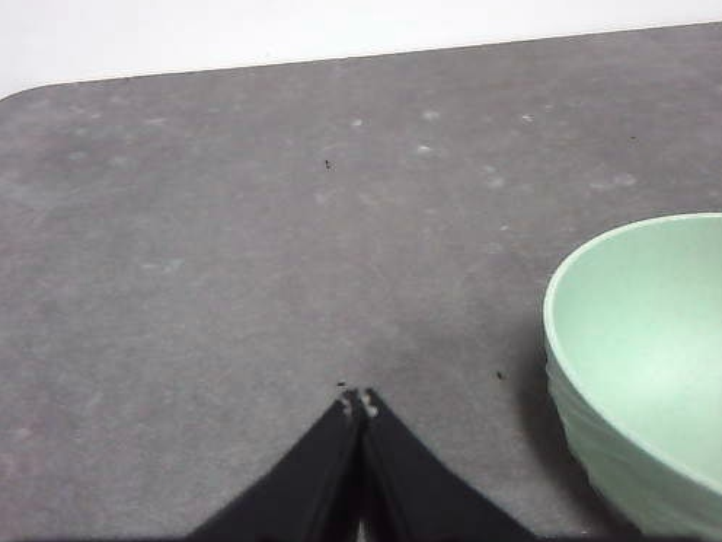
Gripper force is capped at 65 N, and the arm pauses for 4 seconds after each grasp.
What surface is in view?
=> A worn grey tabletop
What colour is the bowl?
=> The bowl is pale green.
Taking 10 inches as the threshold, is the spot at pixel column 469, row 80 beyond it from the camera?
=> yes
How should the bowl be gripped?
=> Gently pinch its rim
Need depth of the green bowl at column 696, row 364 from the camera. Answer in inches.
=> 11.0
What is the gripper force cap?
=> 65 N
